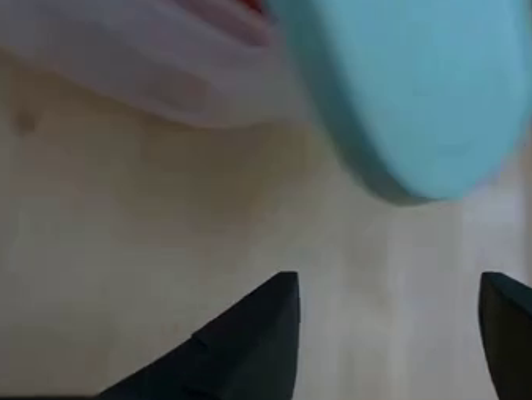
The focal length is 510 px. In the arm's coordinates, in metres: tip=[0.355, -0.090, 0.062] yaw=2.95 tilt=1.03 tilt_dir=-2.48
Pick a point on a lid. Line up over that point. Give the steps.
Lid: pixel (408, 47)
Where the gripper would land: (217, 315)
Gap right in the picture ≈ -0.011 m, ignoring height (the point only appears right of the landing spot because of the viewpoint)
Gap up in the picture ≈ 0.049 m
Picture right, in the arm's axes = (cos(yaw), sin(yaw)) = (cos(2.95), sin(2.95)) = (-0.982, 0.190)
Picture up, in the arm's axes = (-sin(yaw), cos(yaw)) = (-0.190, -0.982)
Move = gap right · picture right + gap up · picture up = -0.011 · (-0.982, 0.190) + 0.049 · (-0.190, -0.982) = (0.001, -0.050) m
Target = tip + move = (0.355, -0.090) + (0.001, -0.050) = (0.356, -0.140) m
Length of the move = √(0.001² + (-0.050)²) = 0.050 m
Lined up to begin with (within 0.02 m)? 0.050 ≥ 0.02, so no
